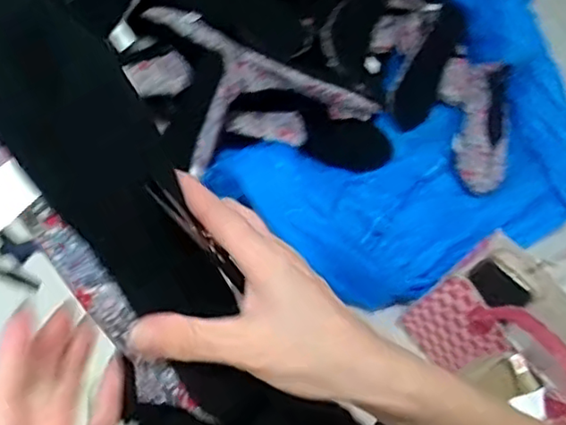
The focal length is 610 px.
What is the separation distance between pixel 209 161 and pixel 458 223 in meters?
0.421

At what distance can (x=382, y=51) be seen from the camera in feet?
3.727

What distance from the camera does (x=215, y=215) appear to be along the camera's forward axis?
0.327 meters

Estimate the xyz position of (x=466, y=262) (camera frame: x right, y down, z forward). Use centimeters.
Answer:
(24.2, 6.7, 86.7)

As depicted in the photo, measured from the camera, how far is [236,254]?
312 millimetres

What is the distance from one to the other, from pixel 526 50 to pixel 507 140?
0.180 meters

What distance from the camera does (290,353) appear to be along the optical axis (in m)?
0.292

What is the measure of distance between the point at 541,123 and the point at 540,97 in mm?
44

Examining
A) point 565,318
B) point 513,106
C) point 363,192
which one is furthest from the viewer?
point 513,106

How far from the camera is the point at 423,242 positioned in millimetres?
1015

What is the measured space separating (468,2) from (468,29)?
0.182ft

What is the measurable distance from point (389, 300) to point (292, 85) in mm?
351

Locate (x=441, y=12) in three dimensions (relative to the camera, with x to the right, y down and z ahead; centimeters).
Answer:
(28.9, -37.2, 118.3)

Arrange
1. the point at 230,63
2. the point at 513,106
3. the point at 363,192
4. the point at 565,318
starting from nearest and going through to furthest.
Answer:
the point at 565,318 < the point at 230,63 < the point at 363,192 < the point at 513,106

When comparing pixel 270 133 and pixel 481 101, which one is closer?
pixel 270 133

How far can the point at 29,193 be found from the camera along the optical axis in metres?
0.254

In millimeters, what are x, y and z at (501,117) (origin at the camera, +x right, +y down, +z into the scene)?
(381, -169, 1147)

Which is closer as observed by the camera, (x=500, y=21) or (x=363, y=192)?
(x=363, y=192)

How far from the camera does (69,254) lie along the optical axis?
0.909 ft

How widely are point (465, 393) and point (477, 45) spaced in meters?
1.000

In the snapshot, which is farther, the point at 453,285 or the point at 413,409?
the point at 453,285

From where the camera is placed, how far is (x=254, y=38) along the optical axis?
1.045m

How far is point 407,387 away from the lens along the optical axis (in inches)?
12.08
